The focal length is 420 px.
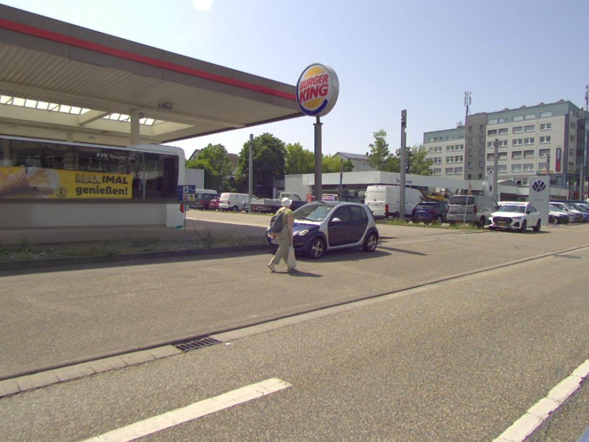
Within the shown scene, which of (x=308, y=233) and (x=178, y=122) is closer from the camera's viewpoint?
(x=308, y=233)

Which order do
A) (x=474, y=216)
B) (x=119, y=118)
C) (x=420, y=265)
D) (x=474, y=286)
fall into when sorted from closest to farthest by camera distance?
(x=474, y=286), (x=420, y=265), (x=119, y=118), (x=474, y=216)

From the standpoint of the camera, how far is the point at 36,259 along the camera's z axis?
8459 millimetres

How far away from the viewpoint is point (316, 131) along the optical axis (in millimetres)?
15476

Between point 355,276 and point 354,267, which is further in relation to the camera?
point 354,267

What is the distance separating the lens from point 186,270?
8.73 m

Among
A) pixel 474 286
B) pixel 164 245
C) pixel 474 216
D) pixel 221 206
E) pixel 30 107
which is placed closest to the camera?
pixel 474 286

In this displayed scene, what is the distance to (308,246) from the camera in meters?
10.9

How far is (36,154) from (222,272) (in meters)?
6.49

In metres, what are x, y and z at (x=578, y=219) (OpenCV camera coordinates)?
(25.82, -0.14, 39.47)

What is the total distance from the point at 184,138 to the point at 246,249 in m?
15.5

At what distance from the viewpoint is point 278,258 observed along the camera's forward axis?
30.4 ft

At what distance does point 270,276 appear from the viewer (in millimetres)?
8603

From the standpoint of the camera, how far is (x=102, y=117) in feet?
65.7

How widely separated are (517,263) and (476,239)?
577 centimetres

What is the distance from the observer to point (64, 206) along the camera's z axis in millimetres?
11474

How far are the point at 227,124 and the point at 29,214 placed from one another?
12359mm

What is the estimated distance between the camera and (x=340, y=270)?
982 cm

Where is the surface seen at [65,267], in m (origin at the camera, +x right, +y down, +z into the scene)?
(-4.67, 0.91, 8.35)

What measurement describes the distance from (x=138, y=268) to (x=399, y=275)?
5656 mm

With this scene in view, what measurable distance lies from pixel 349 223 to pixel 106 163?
735 centimetres

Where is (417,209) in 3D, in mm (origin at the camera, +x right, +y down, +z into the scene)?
(8133, -749, 28168)
